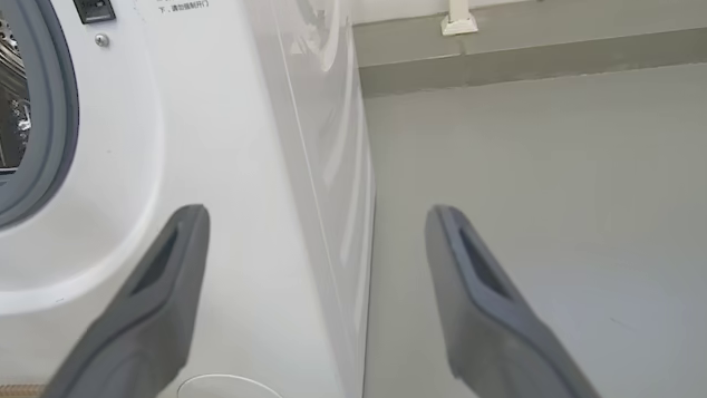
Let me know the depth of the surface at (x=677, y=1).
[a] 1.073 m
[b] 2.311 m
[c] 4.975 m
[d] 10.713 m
a

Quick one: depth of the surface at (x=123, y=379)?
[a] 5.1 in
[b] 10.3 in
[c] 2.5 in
c

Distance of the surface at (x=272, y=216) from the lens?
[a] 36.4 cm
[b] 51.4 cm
a

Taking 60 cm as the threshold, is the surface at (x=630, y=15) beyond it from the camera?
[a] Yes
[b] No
a

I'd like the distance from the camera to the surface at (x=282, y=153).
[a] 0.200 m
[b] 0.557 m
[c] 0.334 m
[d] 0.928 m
c

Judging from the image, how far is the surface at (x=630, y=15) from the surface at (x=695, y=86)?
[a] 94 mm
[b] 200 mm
b

